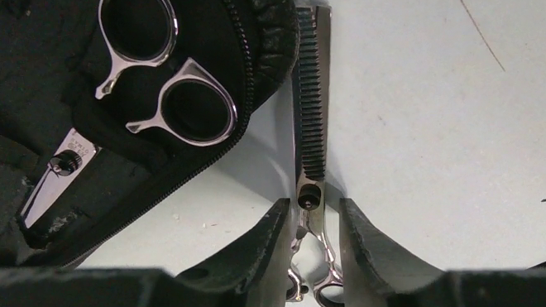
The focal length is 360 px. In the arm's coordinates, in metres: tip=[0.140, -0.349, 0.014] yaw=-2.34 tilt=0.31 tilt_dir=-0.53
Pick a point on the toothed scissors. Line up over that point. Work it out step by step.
Toothed scissors: at (311, 120)
Where the gripper would land: (314, 206)
Error right in the image ~ -0.001 m
Error up in the image ~ 0.041 m
Image right, in the arm's axes = (cos(yaw), sin(yaw)) = (cos(-2.34), sin(-2.34)) = (-0.696, -0.718)
Image up, in the arm's axes = (-sin(yaw), cos(yaw)) = (0.718, -0.696)
Move = error right * image right + error up * image up = -0.001 * (-0.696, -0.718) + 0.041 * (0.718, -0.696) = (0.030, -0.028) m
New position = tip + move = (0.140, -0.349) + (0.030, -0.028) = (0.170, -0.377) m
Distance to move = sqrt(0.030**2 + (-0.028)**2) = 0.041 m
Lined up before the move (within 0.02 m)? 0.041 >= 0.02, so no
